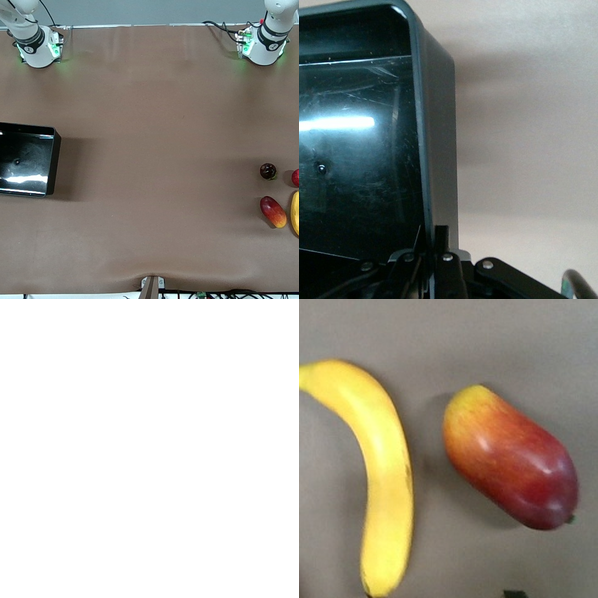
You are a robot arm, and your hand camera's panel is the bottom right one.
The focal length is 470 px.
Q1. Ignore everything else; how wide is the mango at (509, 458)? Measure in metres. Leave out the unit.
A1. 0.062

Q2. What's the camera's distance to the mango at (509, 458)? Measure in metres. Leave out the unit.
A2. 0.322

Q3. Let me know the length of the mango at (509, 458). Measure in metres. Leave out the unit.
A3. 0.117

